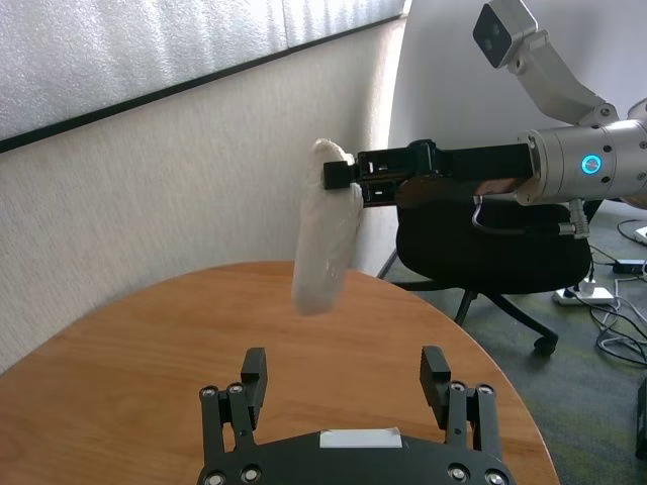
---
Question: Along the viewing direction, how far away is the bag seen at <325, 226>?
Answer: Around 28.5 centimetres.

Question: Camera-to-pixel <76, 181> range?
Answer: Depth: 50.1 centimetres.

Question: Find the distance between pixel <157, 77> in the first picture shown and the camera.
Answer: Depth: 54.6 centimetres.

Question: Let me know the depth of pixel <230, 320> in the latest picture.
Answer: 51.3 centimetres or so.

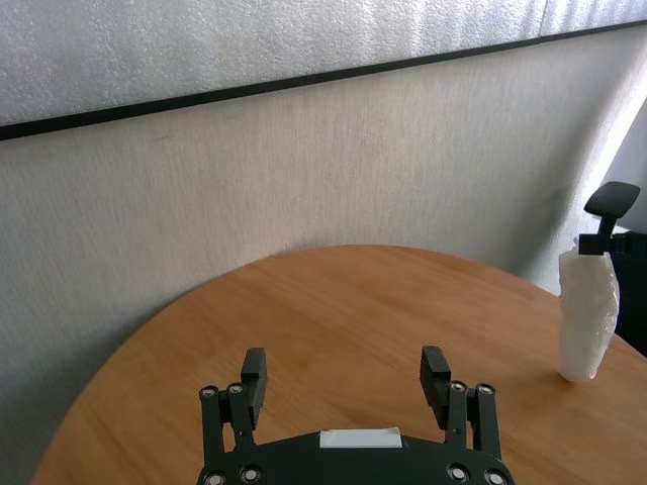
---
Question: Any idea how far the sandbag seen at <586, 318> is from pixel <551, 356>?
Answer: It comes to 8.3 centimetres.

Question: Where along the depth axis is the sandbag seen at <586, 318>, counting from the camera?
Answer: Roughly 35.5 centimetres.

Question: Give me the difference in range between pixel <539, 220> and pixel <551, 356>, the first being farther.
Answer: by 71.8 centimetres

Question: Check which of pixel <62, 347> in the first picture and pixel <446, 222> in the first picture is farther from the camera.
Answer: Pixel <446, 222> in the first picture lies farther out.

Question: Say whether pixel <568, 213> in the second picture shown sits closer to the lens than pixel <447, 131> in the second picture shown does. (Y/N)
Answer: N

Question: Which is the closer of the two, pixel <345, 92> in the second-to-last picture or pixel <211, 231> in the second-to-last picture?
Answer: Pixel <211, 231> in the second-to-last picture is nearer the lens.

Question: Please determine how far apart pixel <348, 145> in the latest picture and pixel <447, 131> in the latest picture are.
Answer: Approximately 23.1 centimetres.

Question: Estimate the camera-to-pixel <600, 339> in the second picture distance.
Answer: It's 36.1 centimetres away.

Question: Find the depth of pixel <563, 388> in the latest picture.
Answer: I'd estimate 38.6 centimetres.

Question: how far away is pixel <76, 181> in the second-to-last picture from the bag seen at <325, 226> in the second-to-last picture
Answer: Around 38.7 centimetres, point to point.

